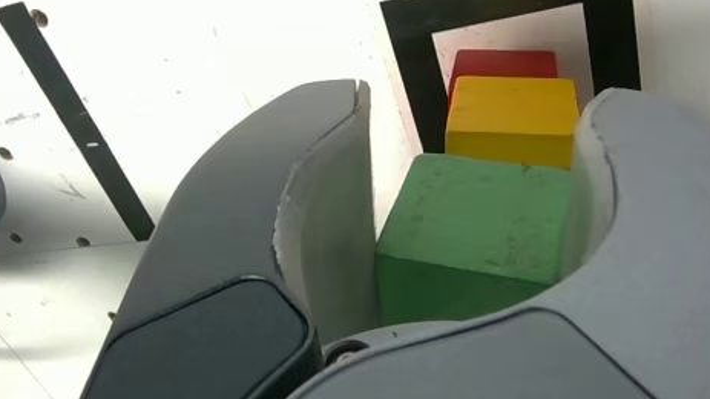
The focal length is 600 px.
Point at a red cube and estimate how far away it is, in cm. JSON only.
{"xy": [474, 63], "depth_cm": 24.4}
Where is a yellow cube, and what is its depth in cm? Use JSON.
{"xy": [525, 132], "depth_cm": 17.8}
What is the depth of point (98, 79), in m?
0.30
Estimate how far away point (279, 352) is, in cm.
6.6
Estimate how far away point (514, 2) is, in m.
0.24
